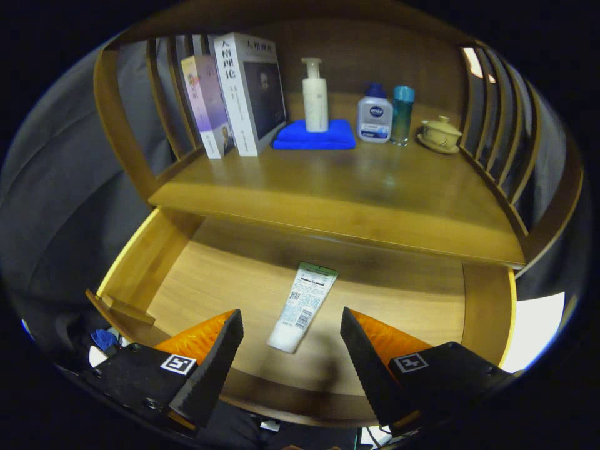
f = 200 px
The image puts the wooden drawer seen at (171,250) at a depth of 11.9 in.
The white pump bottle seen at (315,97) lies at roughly 11.3 in from the camera.
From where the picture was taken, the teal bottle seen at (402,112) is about 10.6 in away.
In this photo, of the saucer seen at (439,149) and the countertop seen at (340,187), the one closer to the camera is the countertop.
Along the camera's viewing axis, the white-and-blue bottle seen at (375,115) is 11.2 in out.
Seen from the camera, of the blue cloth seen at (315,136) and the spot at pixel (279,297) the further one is the blue cloth seen at (315,136).
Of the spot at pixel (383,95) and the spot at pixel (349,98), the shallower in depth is the spot at pixel (383,95).
